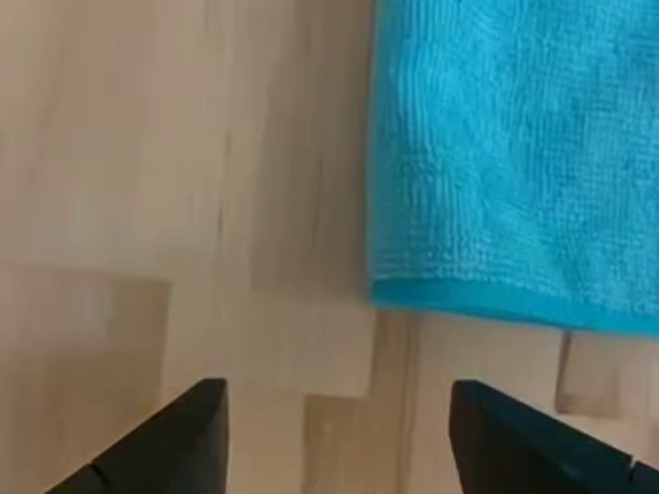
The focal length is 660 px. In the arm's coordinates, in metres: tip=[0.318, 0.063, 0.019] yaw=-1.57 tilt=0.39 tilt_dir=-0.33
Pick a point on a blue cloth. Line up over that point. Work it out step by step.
Blue cloth: at (657, 103)
Spot straight below the gripper: (327, 384)
Error right in the image ≈ 0.076 m
Error up in the image ≈ 0.062 m
Image right, in the arm's axes = (cos(yaw), sin(yaw)) = (cos(-1.57), sin(-1.57)) = (0.001, -1.000)
Image up, in the arm's axes = (-sin(yaw), cos(yaw)) = (1.000, 0.001)
Move = error right · image right + error up · image up = 0.076 · (0.001, -1.000) + 0.062 · (1.000, 0.001) = (0.062, -0.076) m
Target = tip + move = (0.318, 0.063) + (0.062, -0.076) = (0.380, -0.013) m
Distance to move = √(0.062² + (-0.076)²) = 0.098 m
Lined up already (within 0.02 m)? 0.098 ≥ 0.02, so no
